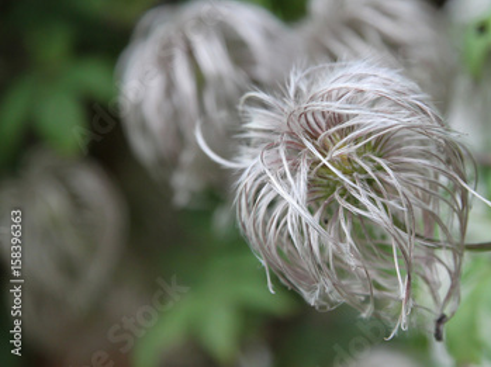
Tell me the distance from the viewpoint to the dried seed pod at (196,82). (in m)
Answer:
0.301
